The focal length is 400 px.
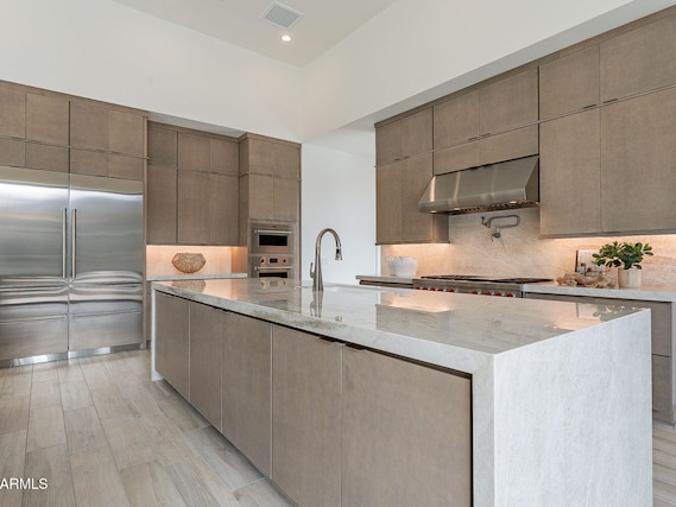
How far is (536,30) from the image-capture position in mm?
3116

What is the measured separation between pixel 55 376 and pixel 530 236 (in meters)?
4.50

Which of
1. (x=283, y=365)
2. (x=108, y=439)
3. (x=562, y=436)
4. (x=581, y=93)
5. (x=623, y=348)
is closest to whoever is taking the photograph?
(x=562, y=436)

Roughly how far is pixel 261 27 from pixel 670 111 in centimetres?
423

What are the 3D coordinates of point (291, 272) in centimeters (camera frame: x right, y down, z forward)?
(-67, 28, 579)

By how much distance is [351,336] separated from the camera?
1.16 m

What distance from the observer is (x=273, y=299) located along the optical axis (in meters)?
1.83

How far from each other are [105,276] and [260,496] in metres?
3.43

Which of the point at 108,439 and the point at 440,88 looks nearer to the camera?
the point at 108,439

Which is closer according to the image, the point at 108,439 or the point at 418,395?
the point at 418,395

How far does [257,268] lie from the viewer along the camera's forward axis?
5466 mm

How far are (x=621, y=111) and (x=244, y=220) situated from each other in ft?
14.4

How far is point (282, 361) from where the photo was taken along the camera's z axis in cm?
153

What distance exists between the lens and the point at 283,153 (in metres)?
5.76

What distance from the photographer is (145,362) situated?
3911 mm

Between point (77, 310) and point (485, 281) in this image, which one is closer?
point (485, 281)

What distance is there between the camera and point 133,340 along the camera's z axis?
4.43 meters

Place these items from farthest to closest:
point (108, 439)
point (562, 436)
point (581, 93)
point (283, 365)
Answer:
point (581, 93)
point (108, 439)
point (283, 365)
point (562, 436)

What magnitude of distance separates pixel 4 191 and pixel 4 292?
944 mm

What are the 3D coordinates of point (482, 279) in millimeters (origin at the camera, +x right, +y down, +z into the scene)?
(1350, 244, 3665)

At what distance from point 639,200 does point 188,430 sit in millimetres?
3390

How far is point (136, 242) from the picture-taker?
14.4 feet

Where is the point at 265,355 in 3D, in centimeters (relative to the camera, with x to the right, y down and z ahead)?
(-30, 42, 164)
